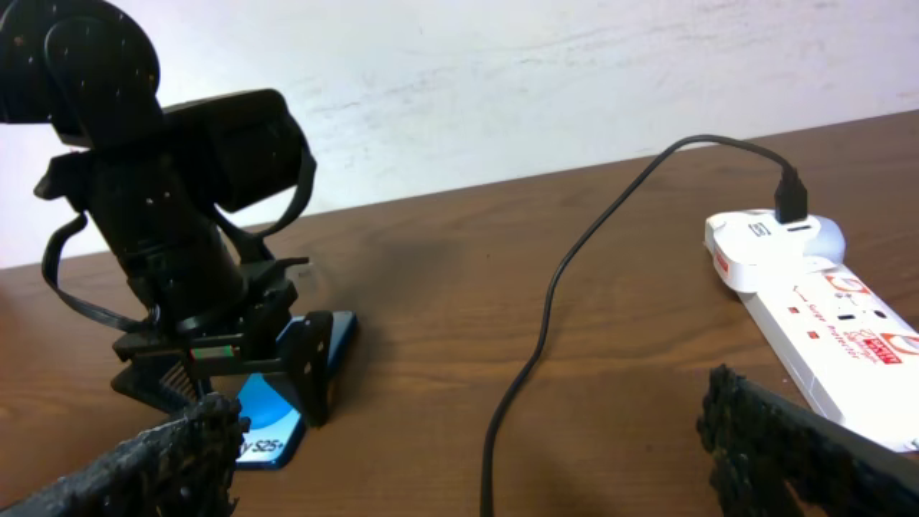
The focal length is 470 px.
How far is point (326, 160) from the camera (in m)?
0.63
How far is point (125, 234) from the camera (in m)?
0.24
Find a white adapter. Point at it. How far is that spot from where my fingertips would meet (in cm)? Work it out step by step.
Where the fingertips would meet: at (454, 427), depth ≈ 9.5 cm
White adapter: at (843, 342), depth ≈ 24.6 cm
Forward = object depth − fingertip depth = 24.6 − 9.5 = 15.1 cm
Right of the fingertips ≈ 20.8 cm
Down from the fingertips ≈ 1.1 cm
Total distance = √(forward² + right² + down²) = √(15.1² + 20.8² + 1.1²) = 25.7 cm
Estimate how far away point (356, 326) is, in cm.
41.9
